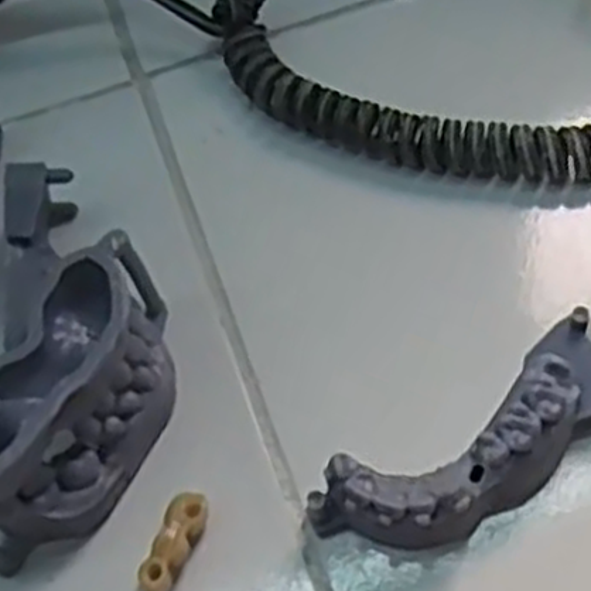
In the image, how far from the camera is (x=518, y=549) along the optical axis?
0.273 meters

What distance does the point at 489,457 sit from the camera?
266 millimetres

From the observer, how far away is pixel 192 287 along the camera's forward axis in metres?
0.322

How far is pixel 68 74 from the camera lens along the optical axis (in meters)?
0.365

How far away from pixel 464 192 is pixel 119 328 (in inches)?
4.50

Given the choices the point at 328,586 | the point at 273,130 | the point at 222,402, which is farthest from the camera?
the point at 273,130

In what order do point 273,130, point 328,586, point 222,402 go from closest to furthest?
1. point 328,586
2. point 222,402
3. point 273,130

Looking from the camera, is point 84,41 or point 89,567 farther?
point 84,41

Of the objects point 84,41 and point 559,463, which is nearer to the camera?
point 559,463

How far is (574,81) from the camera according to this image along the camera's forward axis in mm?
341

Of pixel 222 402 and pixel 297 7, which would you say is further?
pixel 297 7

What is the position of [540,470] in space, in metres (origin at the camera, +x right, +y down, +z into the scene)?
(0.062, 0.044, 0.276)

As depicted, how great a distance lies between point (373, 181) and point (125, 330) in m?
0.095

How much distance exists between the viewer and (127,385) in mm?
286

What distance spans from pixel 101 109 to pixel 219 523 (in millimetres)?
146

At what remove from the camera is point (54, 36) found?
0.372 m

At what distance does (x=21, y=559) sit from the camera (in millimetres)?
287

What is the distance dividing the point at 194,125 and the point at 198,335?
0.075m

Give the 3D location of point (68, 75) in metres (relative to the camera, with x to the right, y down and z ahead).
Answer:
(-0.075, -0.073, 0.365)

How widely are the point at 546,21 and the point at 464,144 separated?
66 millimetres

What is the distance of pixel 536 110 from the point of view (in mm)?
339

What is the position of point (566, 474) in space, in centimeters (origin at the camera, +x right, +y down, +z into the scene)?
(7.0, 4.6, 28.0)

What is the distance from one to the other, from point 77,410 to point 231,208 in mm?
85
